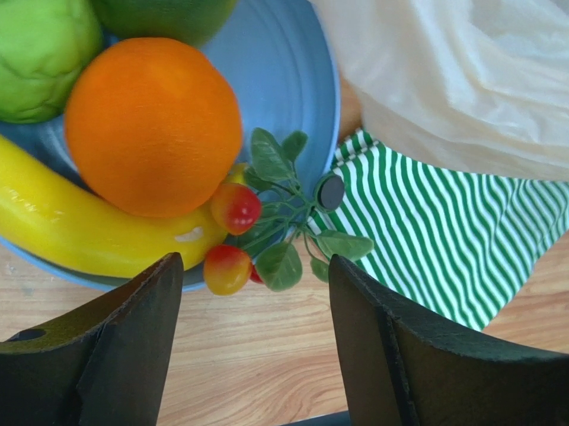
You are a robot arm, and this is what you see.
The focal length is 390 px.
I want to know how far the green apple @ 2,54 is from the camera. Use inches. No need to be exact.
roughly 5 inches
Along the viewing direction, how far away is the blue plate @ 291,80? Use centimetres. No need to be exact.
roughly 23 centimetres
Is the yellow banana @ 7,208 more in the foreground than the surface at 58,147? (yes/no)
yes
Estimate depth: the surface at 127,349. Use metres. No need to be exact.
roughly 0.08 metres
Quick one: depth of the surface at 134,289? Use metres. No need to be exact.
roughly 0.10 metres
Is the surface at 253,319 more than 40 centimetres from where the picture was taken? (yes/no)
no
